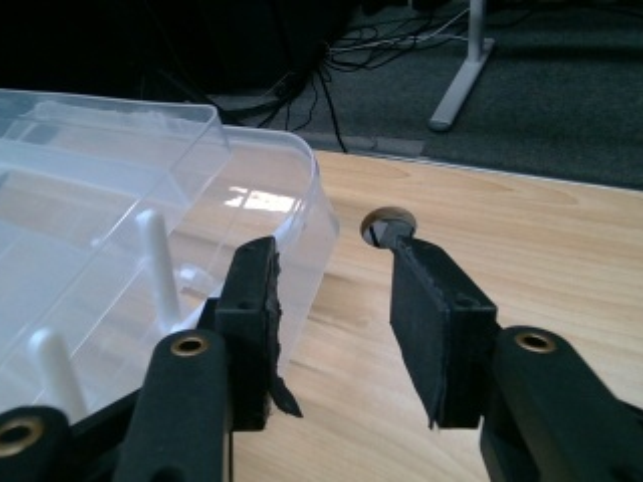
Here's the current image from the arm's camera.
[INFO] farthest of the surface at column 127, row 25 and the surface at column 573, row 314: The surface at column 127, row 25
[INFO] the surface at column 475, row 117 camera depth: 4.8 feet
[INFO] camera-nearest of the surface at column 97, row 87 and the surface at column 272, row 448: The surface at column 272, row 448
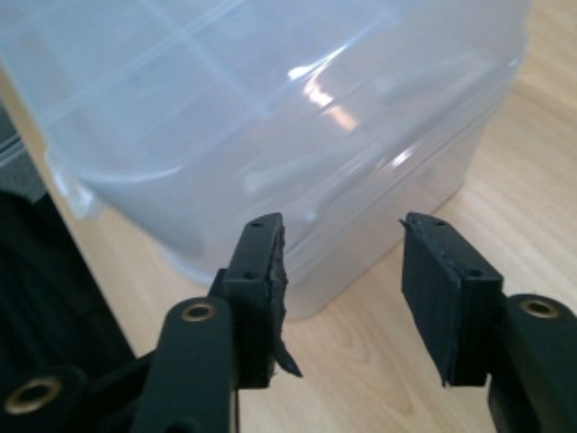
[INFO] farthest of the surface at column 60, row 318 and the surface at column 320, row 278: The surface at column 60, row 318
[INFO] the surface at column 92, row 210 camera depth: 0.8 feet
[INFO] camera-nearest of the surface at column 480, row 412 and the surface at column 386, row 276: The surface at column 480, row 412
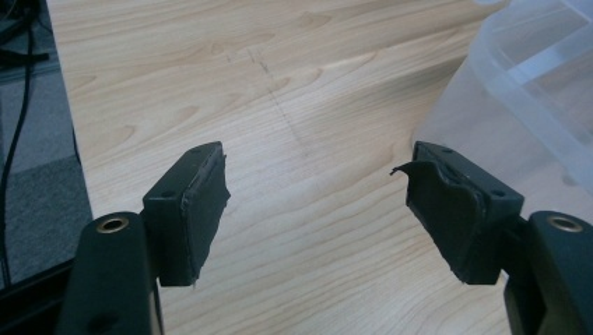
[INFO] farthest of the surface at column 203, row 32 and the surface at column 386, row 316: The surface at column 203, row 32
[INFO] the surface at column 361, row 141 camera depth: 0.8 feet
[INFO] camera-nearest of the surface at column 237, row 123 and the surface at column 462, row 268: The surface at column 462, row 268
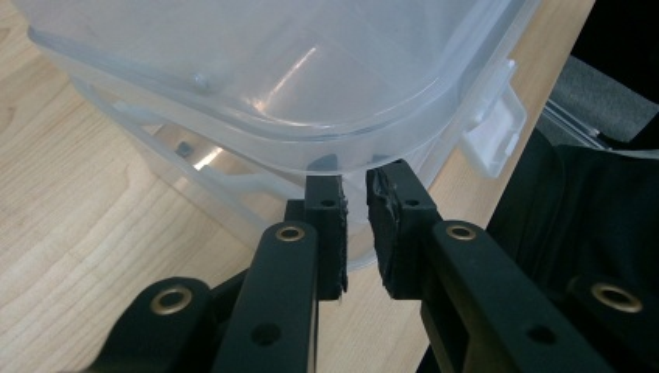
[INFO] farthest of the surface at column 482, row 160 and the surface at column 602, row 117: The surface at column 602, row 117
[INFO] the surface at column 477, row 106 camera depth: 0.7 feet
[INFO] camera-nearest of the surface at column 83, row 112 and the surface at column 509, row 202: The surface at column 83, row 112
